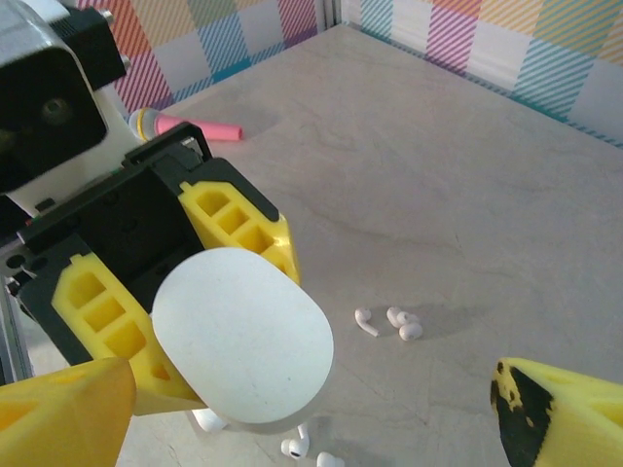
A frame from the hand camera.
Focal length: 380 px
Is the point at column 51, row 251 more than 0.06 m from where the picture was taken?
yes
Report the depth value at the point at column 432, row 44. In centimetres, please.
65.4 cm
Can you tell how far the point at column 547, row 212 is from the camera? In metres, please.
0.434 m
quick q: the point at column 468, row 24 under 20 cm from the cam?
no
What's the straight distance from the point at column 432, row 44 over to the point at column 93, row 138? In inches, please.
26.5 in
